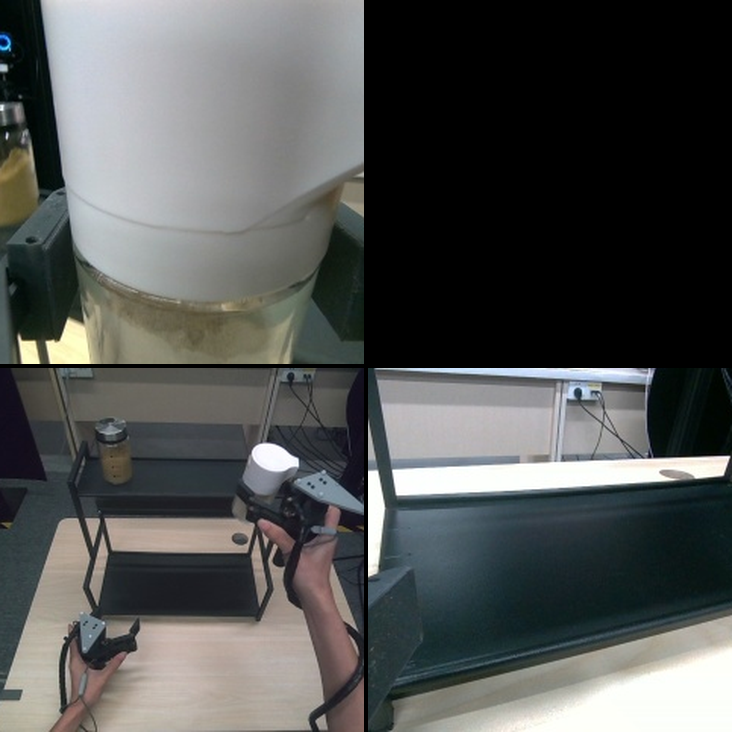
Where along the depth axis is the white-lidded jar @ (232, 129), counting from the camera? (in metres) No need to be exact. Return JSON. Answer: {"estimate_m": 0.05}
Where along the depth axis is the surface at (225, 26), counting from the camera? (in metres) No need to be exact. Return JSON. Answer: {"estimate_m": 0.04}
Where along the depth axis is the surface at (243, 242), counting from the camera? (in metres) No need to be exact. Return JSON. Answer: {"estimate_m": 0.06}
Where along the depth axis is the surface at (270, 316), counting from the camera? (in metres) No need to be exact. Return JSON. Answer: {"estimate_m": 0.07}
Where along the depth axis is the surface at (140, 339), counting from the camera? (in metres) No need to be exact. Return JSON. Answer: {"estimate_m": 0.07}
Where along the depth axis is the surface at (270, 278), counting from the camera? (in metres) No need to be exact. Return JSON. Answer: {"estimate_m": 0.06}
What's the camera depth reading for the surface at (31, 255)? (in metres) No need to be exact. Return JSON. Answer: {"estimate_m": 0.07}
